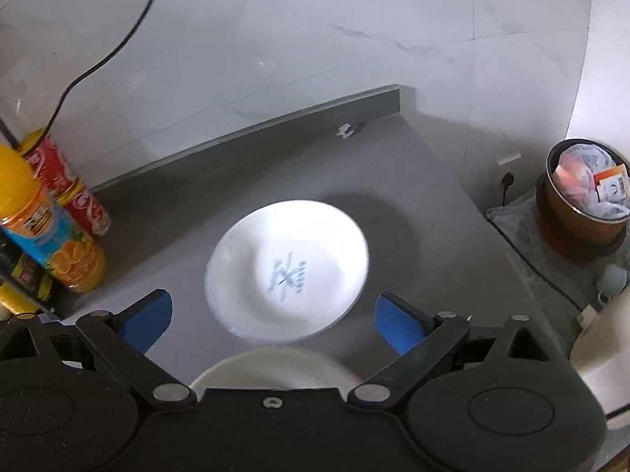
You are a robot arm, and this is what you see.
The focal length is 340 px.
width (the large white bowl seen at x=287, y=272): 18.0 centimeters
camera depth of the orange juice bottle seen at x=4, y=185: 31.5 centimeters
the large white bowl seen at x=287, y=272 depth estimate: 38.6 centimeters
the red can seen at x=83, y=206 depth: 49.1 centimeters
